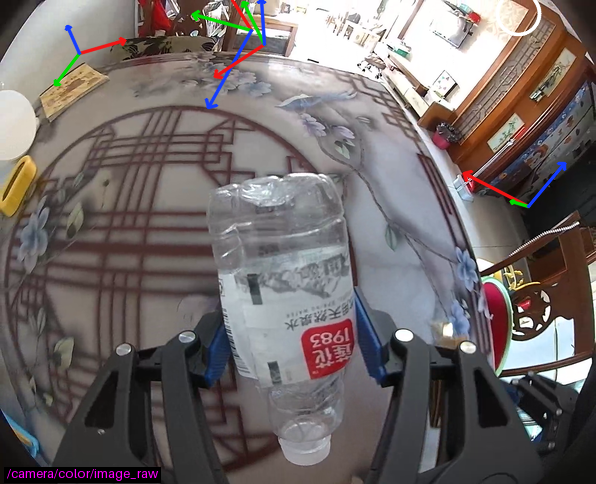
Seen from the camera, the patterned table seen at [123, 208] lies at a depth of 17.8 centimetres.
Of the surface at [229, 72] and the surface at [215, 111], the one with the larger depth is the surface at [229, 72].
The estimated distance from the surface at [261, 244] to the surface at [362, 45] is 484.3 centimetres.
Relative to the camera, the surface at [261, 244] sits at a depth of 8.6 centimetres.
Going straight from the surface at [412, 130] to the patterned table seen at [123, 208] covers 49.1 centimetres.
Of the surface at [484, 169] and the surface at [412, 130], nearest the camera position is the surface at [412, 130].
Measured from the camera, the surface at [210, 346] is 7.4 centimetres away.
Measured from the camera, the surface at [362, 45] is 311.6 centimetres away.
